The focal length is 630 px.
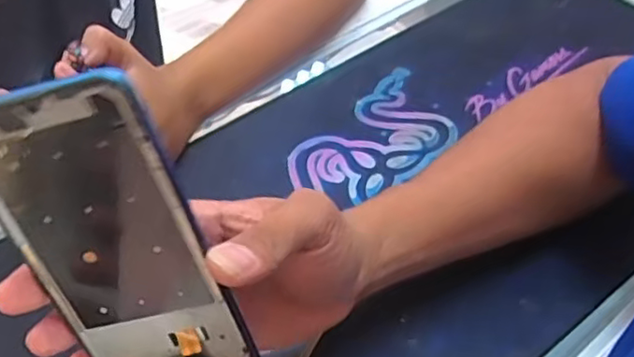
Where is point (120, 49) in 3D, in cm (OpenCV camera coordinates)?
(-13.4, -8.8, 43.8)

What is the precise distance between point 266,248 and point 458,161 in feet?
0.594

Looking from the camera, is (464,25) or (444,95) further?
(464,25)

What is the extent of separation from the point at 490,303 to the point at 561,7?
0.367 m

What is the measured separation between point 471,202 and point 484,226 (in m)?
0.020

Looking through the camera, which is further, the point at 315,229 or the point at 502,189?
the point at 502,189

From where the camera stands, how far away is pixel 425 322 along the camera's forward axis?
41.4 centimetres

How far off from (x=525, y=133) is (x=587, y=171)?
2.18 inches

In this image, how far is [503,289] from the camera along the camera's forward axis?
1.407 ft

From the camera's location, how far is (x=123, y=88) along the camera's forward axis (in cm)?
22.3

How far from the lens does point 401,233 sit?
0.369 meters

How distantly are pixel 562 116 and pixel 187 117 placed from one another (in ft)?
0.888

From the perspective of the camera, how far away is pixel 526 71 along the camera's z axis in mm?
582

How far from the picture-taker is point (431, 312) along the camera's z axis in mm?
419

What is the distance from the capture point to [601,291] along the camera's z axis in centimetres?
42.3

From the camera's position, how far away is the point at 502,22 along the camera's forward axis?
2.086ft

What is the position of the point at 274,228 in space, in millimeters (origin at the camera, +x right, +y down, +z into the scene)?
(-19, 23, 282)

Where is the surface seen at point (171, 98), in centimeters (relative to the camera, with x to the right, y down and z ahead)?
(-10.9, -5.9, 47.8)

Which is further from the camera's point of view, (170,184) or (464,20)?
(464,20)

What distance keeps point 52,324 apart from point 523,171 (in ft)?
0.934

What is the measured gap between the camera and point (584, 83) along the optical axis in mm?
428

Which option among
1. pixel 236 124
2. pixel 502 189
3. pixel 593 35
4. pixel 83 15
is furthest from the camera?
pixel 593 35

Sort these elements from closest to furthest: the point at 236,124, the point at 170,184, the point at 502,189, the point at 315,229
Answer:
the point at 170,184, the point at 315,229, the point at 502,189, the point at 236,124
